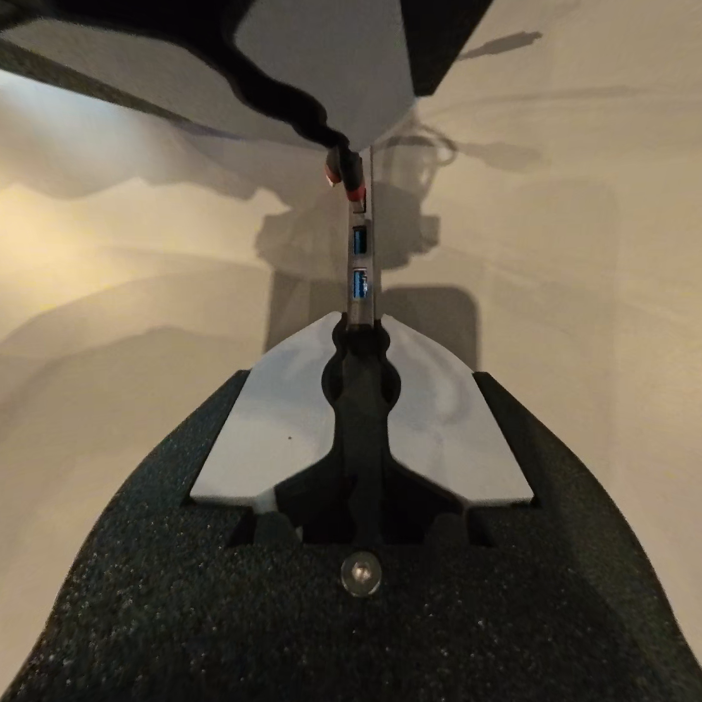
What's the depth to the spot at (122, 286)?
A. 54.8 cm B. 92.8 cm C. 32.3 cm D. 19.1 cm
D. 19.1 cm
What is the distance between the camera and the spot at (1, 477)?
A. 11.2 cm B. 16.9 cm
B. 16.9 cm
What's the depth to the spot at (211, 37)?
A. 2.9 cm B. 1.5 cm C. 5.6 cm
C. 5.6 cm
